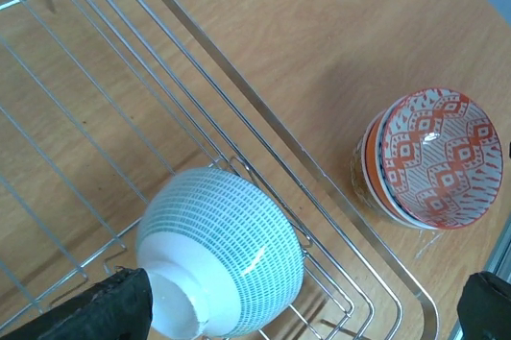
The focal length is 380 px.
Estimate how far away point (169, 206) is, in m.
0.210
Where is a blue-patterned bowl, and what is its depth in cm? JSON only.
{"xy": [219, 250], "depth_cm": 19.8}
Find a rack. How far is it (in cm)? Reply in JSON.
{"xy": [82, 65], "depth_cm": 31.6}
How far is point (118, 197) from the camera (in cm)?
29.9
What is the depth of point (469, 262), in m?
0.411
